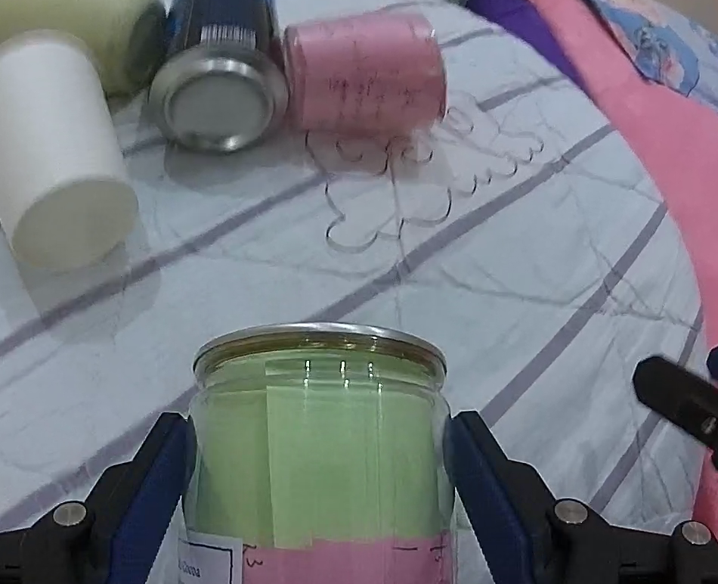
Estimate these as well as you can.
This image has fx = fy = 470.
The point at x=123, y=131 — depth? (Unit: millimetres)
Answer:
207
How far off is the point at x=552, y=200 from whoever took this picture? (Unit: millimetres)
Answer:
235
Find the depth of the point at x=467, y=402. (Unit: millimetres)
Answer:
165
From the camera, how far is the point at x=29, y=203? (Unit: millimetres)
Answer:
122
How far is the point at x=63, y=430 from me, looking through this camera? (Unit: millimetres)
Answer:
131
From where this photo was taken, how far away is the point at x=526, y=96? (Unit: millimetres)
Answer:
289
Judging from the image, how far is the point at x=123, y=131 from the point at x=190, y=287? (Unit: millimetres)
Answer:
105
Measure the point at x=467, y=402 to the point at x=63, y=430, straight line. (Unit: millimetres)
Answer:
144
